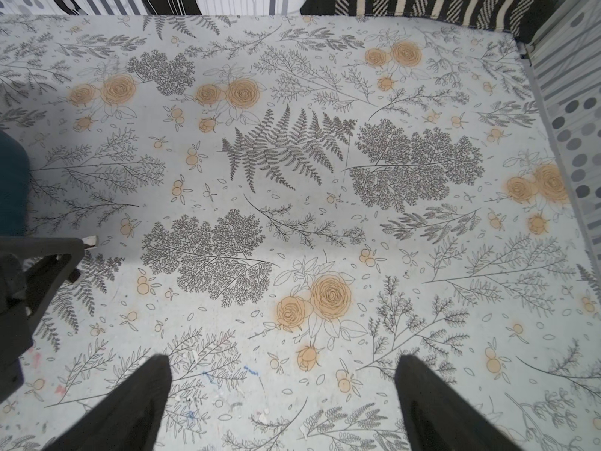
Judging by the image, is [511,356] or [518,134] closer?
[511,356]

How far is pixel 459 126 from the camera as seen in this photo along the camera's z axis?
0.311m

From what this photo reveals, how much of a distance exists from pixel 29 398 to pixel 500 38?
637mm

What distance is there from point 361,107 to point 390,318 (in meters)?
0.221

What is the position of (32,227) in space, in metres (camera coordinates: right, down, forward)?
(-0.268, 0.002, 0.234)

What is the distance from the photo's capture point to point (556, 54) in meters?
0.379

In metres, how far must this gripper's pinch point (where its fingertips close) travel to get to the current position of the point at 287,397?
0.152

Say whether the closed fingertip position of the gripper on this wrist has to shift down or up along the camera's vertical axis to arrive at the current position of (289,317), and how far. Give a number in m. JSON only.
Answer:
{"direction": "down", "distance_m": 0.029}

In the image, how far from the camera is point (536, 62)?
1.319ft

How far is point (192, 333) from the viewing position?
0.224m

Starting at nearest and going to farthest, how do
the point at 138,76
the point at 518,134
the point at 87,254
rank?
the point at 87,254 < the point at 138,76 < the point at 518,134

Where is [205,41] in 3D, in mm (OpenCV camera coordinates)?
(-122, -217, 313)

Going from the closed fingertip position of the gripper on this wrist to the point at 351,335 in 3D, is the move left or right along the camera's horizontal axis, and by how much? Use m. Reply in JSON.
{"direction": "right", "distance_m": 0.052}

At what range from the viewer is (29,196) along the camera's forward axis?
24.2cm

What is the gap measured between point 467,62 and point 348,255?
28.7cm

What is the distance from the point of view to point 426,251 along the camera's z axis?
0.874 ft

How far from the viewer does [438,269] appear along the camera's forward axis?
0.263 m

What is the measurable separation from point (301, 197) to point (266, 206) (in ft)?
0.126

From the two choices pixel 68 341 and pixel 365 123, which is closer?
pixel 68 341

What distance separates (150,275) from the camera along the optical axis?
233 mm

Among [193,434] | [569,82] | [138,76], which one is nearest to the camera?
[193,434]

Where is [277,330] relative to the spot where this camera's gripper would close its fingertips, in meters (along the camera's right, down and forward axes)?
(-0.016, 0.039, 0.137)

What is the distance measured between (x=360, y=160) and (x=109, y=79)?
12.16 inches

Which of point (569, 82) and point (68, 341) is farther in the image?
point (569, 82)

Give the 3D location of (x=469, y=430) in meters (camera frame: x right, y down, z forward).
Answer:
(0.041, 0.046, 0.065)

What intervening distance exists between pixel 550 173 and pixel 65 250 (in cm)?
47.7

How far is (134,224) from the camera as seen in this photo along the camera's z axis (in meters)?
0.244
